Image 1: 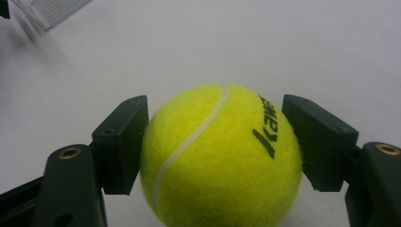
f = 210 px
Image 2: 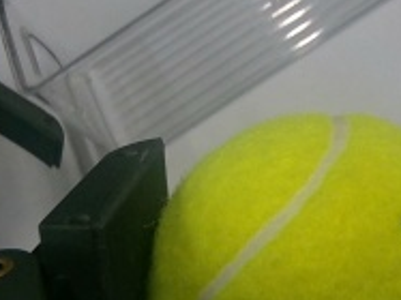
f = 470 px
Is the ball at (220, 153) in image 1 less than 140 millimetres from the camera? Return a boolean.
true
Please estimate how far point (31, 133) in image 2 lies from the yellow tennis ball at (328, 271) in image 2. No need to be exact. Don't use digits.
one hundred eighty-one millimetres
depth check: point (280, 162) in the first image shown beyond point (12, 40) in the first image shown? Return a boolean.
false
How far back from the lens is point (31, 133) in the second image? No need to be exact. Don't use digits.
two hundred eighteen millimetres
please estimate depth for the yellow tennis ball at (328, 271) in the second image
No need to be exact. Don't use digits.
sixty-two millimetres
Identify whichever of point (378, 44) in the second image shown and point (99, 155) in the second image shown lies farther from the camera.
point (99, 155) in the second image shown
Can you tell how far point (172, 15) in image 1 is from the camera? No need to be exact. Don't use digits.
two hundred forty-nine millimetres
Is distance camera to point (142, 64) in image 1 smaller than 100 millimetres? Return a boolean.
false
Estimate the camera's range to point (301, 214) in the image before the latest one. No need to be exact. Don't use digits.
one hundred thirty-one millimetres
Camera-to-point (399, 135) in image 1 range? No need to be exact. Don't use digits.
one hundred thirty-nine millimetres
